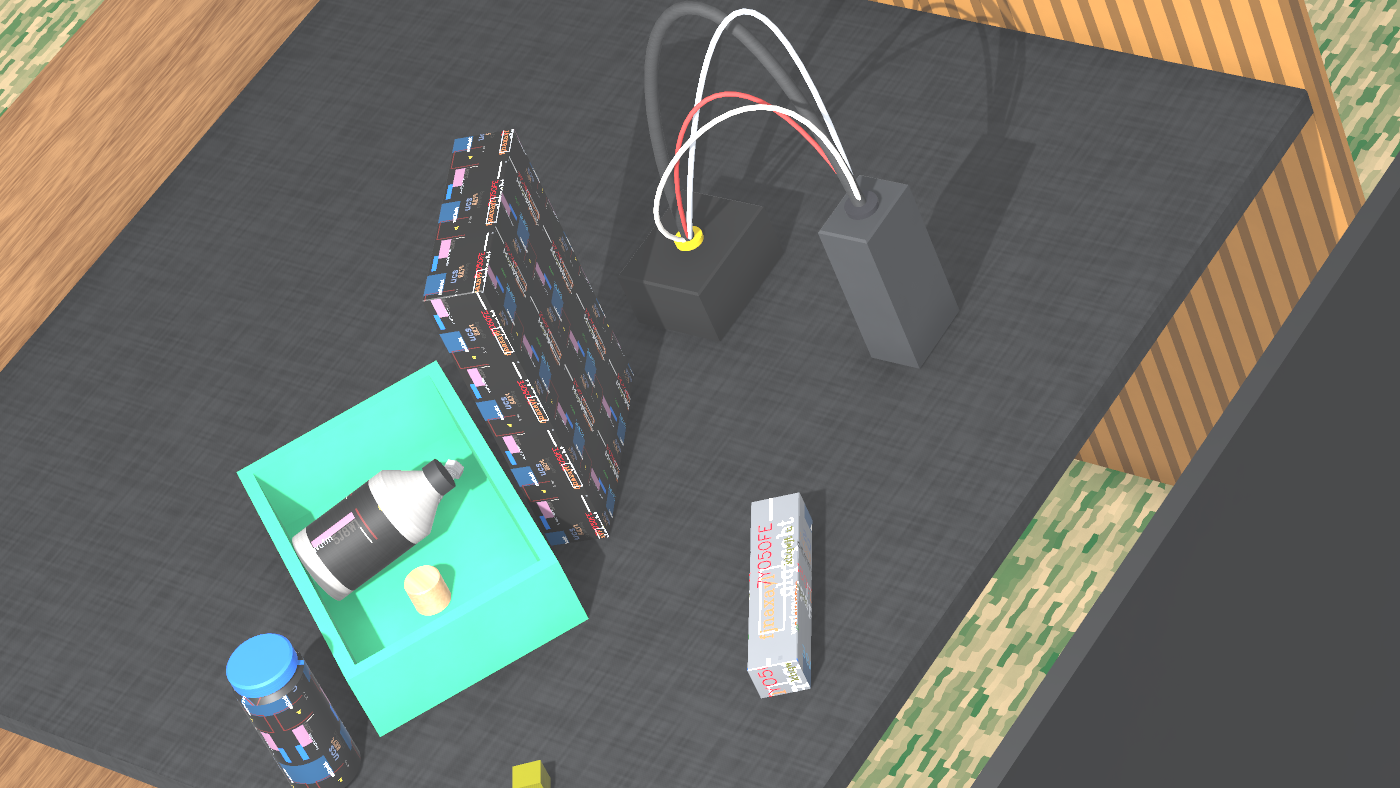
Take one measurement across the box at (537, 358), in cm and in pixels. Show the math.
Actual size ≈ 33.2 cm
Opposite edges: (448, 174), (612, 511)
Size in the image = √((612 − 448)² + (511 − 174)²) = 375 px
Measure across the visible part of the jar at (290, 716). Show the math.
Actual size ≈ 6.2 cm
Opposite edges: (260, 735), (325, 695)
Size in the image = √((325 − 260)² + (735 − 695)²) = 76 px
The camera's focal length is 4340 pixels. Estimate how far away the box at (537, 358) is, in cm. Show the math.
Depth = focal length × actual size / size in the image = 4340 × 33.2 / 375 = 384.2 cm
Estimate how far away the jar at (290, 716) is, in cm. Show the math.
Depth = focal length × actual size / size in the image = 4340 × 6.2 / 76 = 354.1 cm
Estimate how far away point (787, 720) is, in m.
3.488
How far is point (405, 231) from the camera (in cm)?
406.3
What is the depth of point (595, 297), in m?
3.756
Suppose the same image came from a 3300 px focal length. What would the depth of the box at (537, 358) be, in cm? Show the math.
Depth = focal length × actual size / size in the image = 3300 × 33.2 / 375 = 292.2 cm
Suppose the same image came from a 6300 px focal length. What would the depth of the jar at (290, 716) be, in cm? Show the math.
Depth = focal length × actual size / size in the image = 6300 × 6.2 / 76 = 513.9 cm
